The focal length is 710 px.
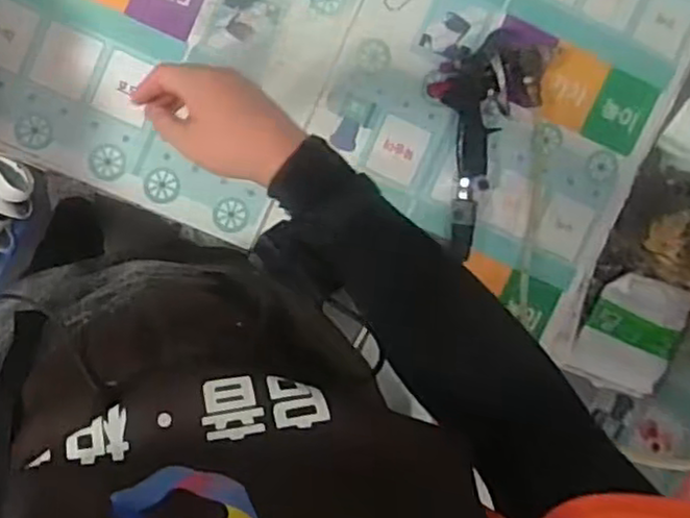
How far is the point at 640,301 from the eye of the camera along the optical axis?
3.268 ft

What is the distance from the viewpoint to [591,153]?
3.052ft

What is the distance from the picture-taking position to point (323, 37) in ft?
2.531

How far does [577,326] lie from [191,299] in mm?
584

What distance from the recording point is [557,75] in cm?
89.3

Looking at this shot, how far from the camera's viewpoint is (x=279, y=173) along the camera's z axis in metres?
0.514

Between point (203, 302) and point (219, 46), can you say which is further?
point (219, 46)

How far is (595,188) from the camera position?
939mm

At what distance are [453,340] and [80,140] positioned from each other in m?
0.439

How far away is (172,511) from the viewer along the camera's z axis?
1.185 feet

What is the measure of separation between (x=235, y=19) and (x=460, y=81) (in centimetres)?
26.6

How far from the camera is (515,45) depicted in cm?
82.1

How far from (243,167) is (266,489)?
23.7cm

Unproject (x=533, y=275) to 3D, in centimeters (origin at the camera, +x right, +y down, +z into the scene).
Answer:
(21.2, 1.4, 93.8)

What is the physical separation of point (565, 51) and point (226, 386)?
0.641 meters

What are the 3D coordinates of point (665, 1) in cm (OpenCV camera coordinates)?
(35.3, -30.3, 90.2)

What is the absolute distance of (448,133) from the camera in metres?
0.848

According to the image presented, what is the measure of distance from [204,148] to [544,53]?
460 mm

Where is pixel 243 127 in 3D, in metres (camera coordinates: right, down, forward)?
(-0.079, -0.099, 0.520)
